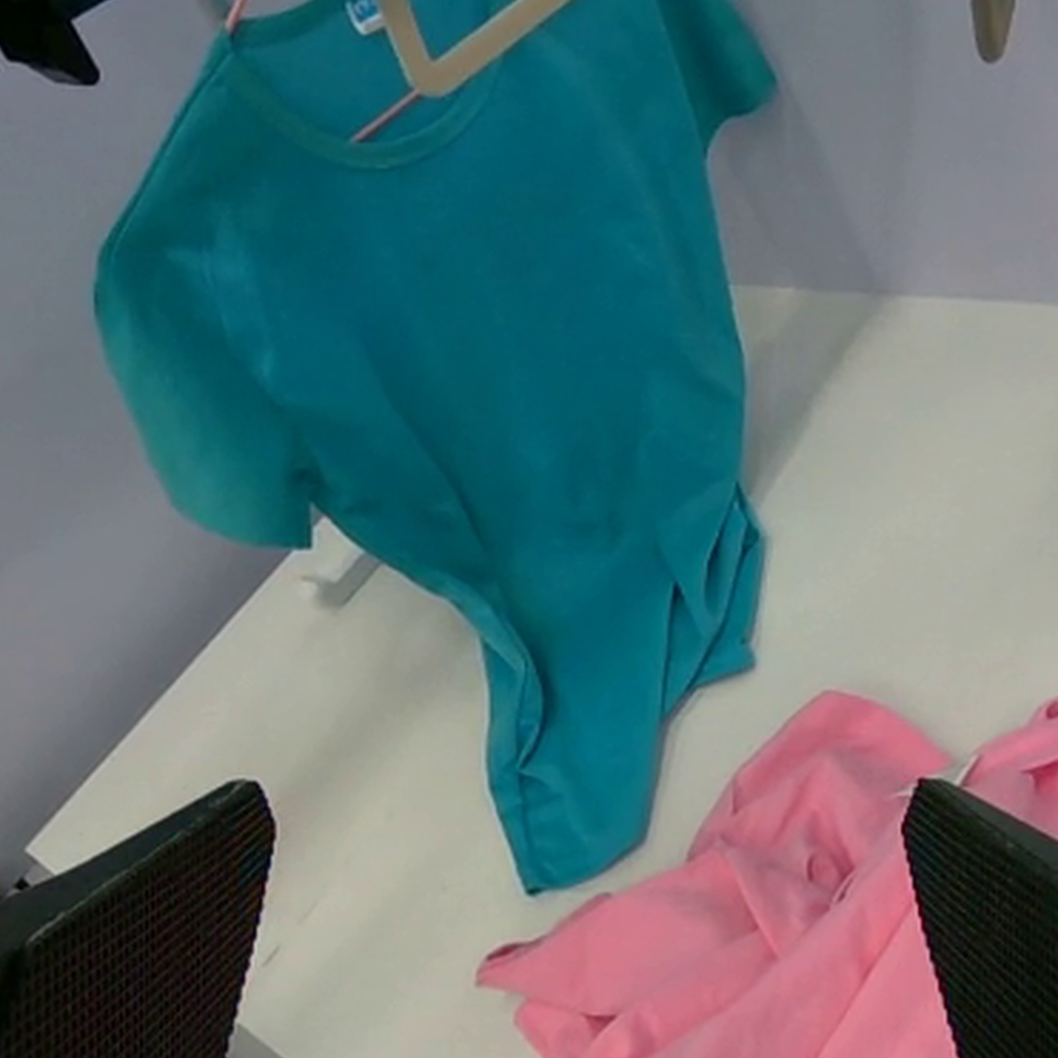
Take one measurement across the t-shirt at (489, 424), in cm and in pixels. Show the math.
True size ≈ 38.3 cm
Opposite edges: (134, 415), (738, 432)
Apparent size = √((738 − 134)² + (432 − 415)²) = 604 px
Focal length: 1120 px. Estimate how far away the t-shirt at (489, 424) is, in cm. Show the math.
Distance from the camera = focal length × true size ÷ apparent size = 1120 × 38.3 ÷ 604 = 71.0 cm
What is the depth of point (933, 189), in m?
0.77
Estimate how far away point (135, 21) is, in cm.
77.4
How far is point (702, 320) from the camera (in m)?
0.75
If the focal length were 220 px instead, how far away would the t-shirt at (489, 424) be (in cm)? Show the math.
Distance from the camera = focal length × true size ÷ apparent size = 220 × 38.3 ÷ 604 = 14.0 cm
